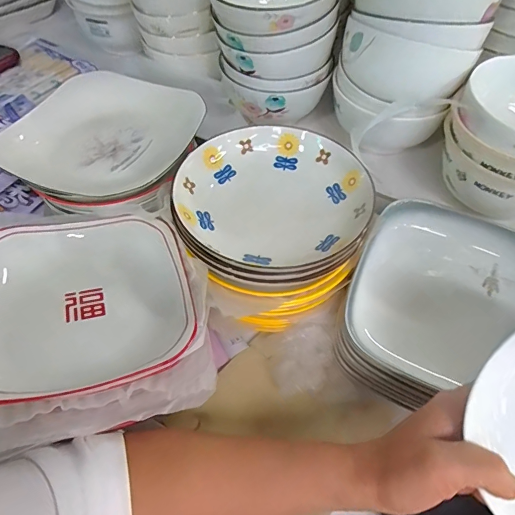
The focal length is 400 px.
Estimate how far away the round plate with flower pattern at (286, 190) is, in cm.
40.2
